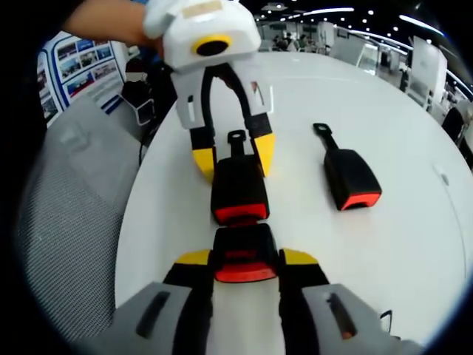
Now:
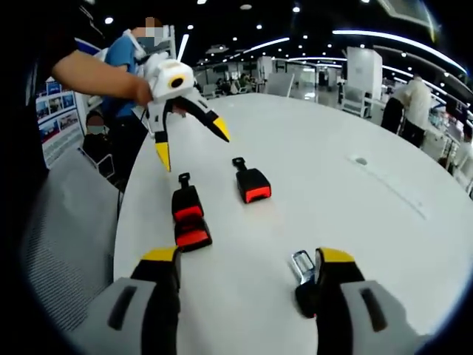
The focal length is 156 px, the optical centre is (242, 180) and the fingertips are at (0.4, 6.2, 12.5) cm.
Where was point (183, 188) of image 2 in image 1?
[234, 157]
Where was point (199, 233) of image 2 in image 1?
[261, 270]
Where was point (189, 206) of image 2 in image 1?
[244, 205]
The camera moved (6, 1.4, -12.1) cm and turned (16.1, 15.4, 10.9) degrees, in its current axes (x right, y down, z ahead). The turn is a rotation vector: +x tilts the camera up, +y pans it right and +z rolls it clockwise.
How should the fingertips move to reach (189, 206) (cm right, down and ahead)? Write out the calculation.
In image 1: (244, 205)
Lens distortion: small
Without the rotation = (244, 205) rotated by (-16.1, -15.4, -10.9) degrees = (209, 258)
Parallax in y = 258 - 206 = 52 px
Pixels from centre = 258 - 180 = 78 px
Depth = (focal length * move down - pixels from centre * move ahead) / parallax = (156 * 1.4 - 78 * (-12.1)) / 52 = (218.4 - (-943.8)) / 52 = 1162.2 / 52 = 22.4 cm
Right of the camera ~ -7.9 cm
Down from the camera ~ 3.9 cm
From the fingertips = (right, down, depth) - fingertips = (-7.9, 3.9, 22.4) - (0.4, 6.2, 12.5) = (-8.3, -2.3, 9.9) cm
Is that point where the fingertips would close? no
